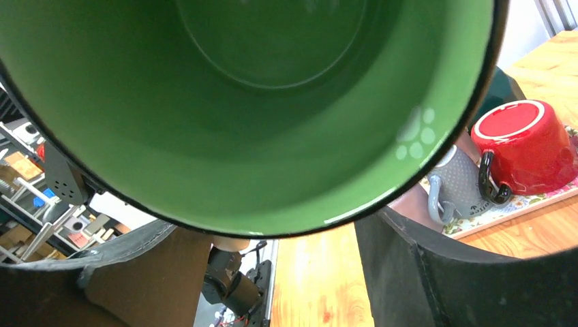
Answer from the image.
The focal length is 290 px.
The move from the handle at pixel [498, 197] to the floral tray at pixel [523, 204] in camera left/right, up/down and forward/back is 2.3 centimeters to the right, 0.8 centimeters down and 0.9 centimeters back.
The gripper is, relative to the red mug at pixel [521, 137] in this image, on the left.
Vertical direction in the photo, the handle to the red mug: up.
